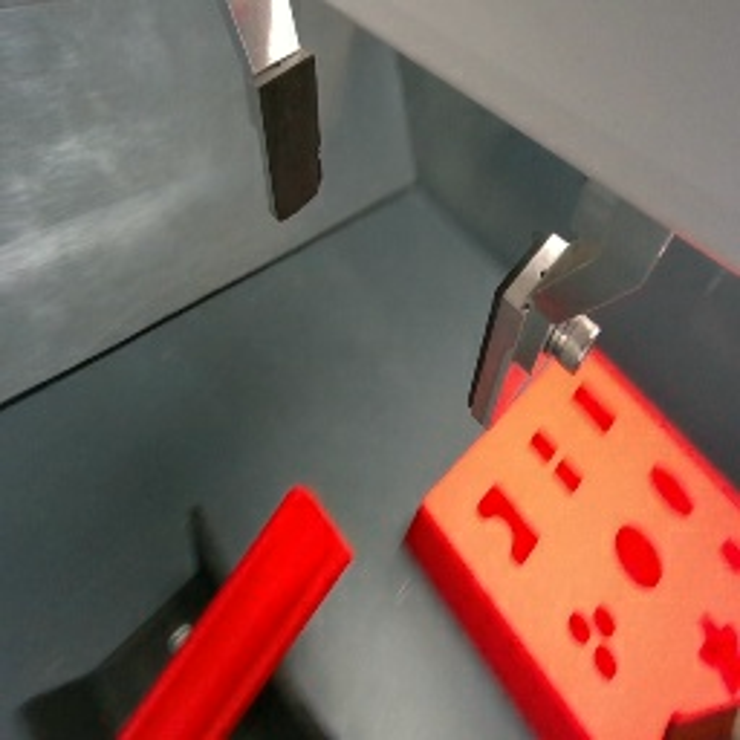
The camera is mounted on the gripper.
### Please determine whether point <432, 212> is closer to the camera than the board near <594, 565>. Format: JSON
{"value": false}

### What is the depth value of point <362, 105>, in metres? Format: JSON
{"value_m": 0.537}

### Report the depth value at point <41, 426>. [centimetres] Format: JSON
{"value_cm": 33.4}

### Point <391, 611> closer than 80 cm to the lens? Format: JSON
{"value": true}

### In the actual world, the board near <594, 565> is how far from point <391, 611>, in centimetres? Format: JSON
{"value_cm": 14.6}

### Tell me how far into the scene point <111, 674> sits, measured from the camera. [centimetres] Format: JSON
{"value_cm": 26.3}

